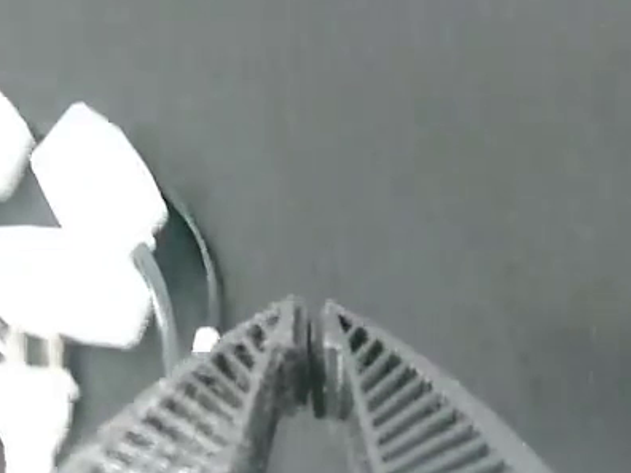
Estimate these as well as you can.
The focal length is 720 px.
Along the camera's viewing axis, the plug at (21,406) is 218 mm out.
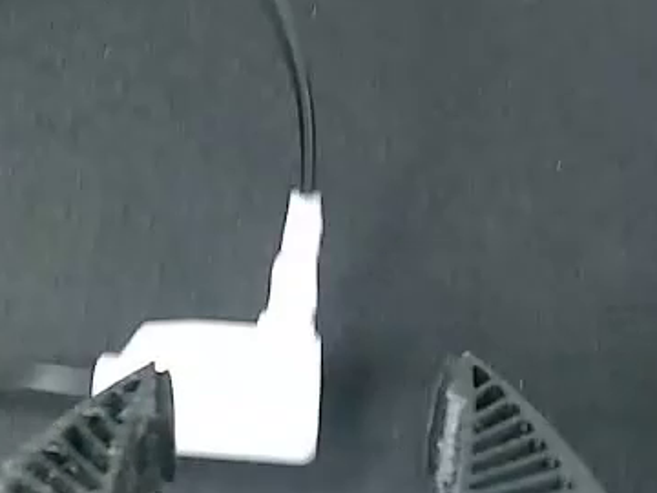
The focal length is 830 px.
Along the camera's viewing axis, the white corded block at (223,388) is 185 mm out.
